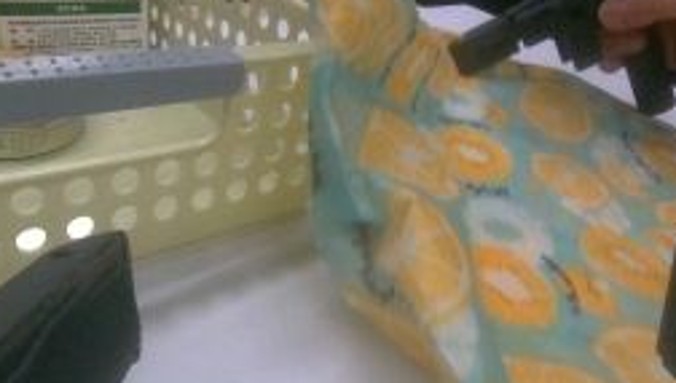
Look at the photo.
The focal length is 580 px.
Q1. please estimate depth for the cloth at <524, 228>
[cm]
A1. ~27.0 centimetres

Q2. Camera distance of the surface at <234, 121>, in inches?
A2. ~8.1 inches

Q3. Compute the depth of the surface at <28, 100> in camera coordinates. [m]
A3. ~0.145 metres

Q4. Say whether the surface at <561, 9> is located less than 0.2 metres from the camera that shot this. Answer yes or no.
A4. no

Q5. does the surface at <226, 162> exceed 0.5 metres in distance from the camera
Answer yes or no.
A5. no

